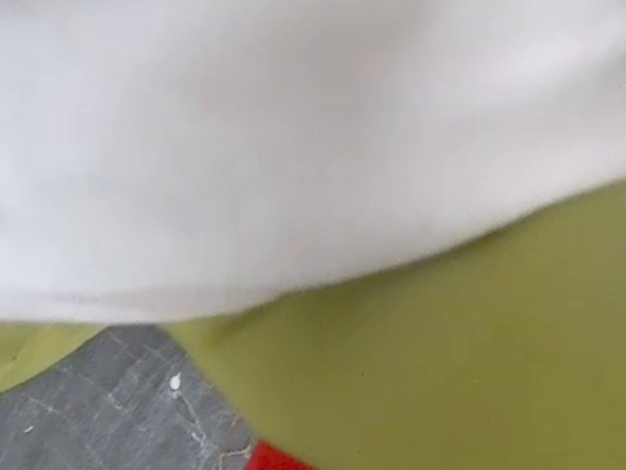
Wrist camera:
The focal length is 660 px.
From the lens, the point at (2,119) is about 0.10 metres away.
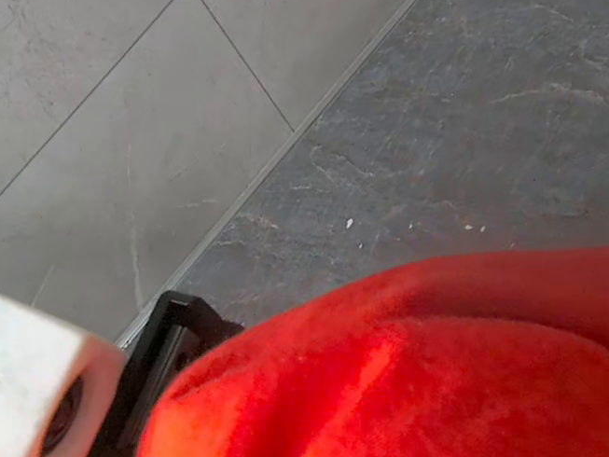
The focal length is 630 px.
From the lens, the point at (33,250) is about 0.73 metres away.
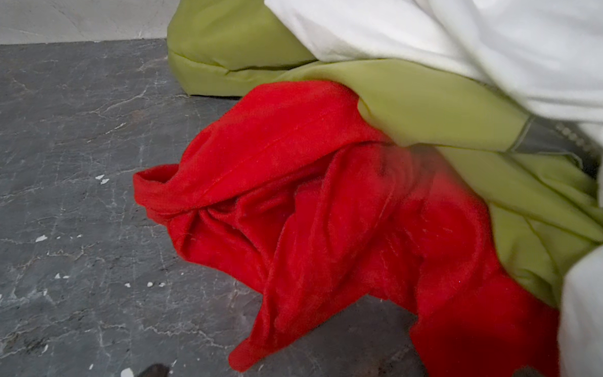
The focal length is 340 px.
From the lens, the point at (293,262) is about 0.16 metres away.
